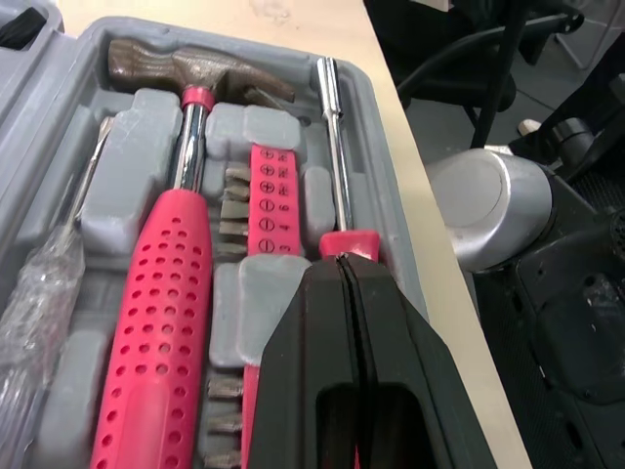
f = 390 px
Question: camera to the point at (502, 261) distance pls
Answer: 0.264 m

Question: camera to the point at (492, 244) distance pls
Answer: 0.254 m

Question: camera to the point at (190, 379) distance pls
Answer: 0.091 m

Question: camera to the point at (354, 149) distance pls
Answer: 0.155 m

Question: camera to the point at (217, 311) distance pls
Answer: 0.104 m

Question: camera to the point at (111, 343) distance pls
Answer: 0.099 m

